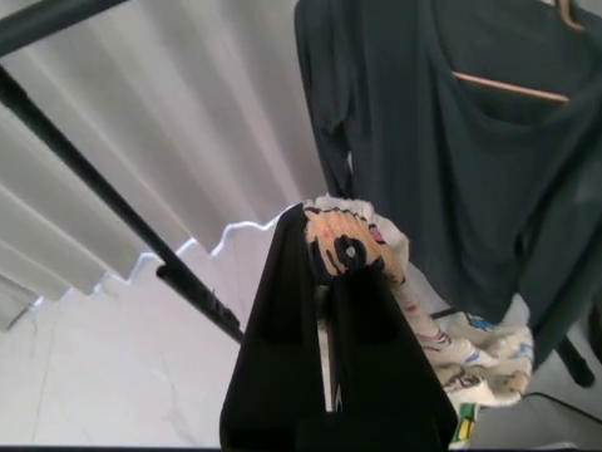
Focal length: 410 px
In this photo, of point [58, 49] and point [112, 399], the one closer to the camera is point [58, 49].
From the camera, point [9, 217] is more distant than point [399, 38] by 76.1 centimetres.
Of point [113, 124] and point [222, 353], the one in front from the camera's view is point [113, 124].
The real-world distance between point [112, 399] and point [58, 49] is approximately 108.0 centimetres.
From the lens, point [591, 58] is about 36.4 centimetres away.
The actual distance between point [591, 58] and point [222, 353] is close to 122.1 centimetres.
